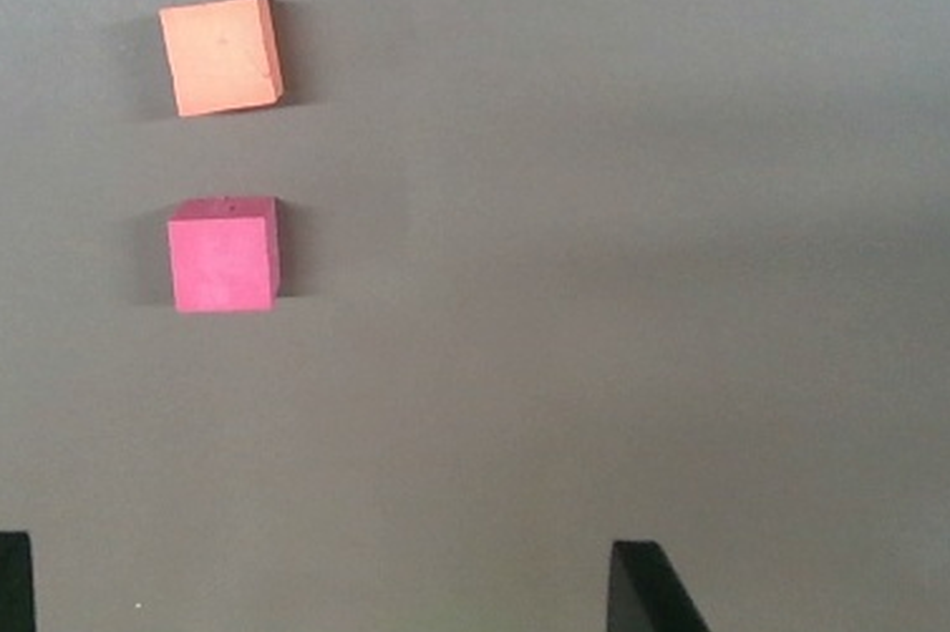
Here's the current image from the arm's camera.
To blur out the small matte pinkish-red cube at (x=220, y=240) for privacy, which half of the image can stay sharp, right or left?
Right.
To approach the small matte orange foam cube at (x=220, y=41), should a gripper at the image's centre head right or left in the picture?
Left.
